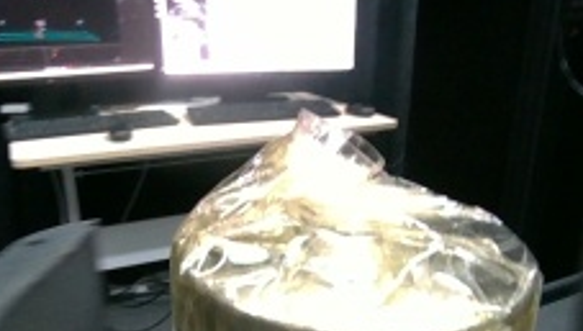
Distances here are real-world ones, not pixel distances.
Q: If I drew a straight line from point (157, 283) to point (350, 121), how long would it be?
A: 3.2 ft
Q: If you measured from the camera, how much farther would point (322, 39) be than point (147, 237)?
A: 0.9 ft
Q: checking depth order, point (350, 121) or point (337, 78) nearer the camera?
A: Point (350, 121)
Q: is point (540, 150) behind point (157, 283) depth-wise
Write 1 for yes and 0 for no.
A: 0
Q: Depth of point (186, 165) from the viewer?
A: 6.4 ft
Q: How far is point (322, 39) away from point (337, 78)?
A: 0.7 ft
Q: Using depth, how far is point (540, 150) from point (186, 165)?
A: 3.7 ft
